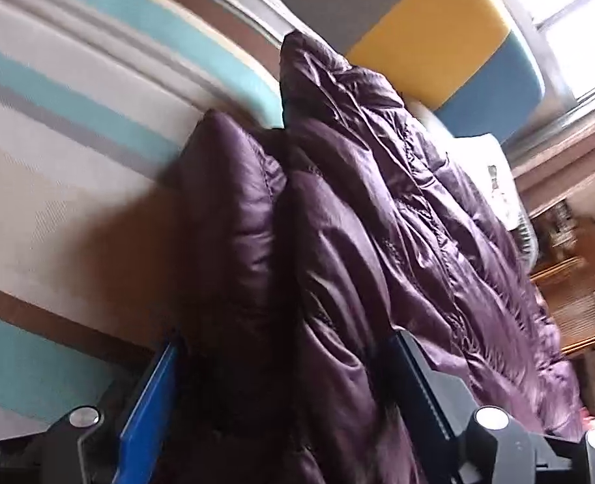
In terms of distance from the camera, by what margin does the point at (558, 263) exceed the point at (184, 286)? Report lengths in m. 1.388
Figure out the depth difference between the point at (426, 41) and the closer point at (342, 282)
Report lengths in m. 0.898
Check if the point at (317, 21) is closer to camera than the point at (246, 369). no
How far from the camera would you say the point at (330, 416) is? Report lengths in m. 0.093
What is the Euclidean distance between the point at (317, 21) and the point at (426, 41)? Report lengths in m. 0.331
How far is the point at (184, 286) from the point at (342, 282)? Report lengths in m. 0.061
